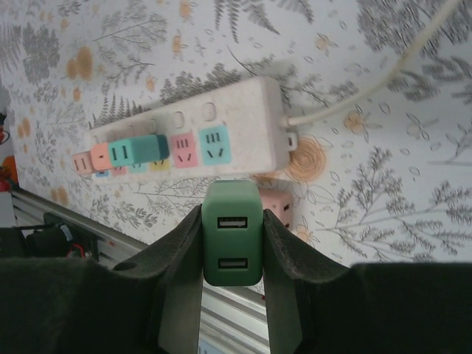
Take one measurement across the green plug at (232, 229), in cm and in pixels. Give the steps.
True span ≈ 4.6 cm
Opposite edges: (232, 180), (232, 285)
Span in pixels = 285 − 180 = 105 px
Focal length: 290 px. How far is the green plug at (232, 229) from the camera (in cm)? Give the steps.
Distance = focal length × true span ÷ span in pixels = 290 × 4.6 ÷ 105 = 12.7 cm
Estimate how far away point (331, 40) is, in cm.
22.0
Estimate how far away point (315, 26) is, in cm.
22.5
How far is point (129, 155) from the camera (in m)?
0.272
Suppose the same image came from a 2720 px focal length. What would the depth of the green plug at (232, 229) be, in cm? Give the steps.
Distance = focal length × true span ÷ span in pixels = 2720 × 4.6 ÷ 105 = 119.2 cm
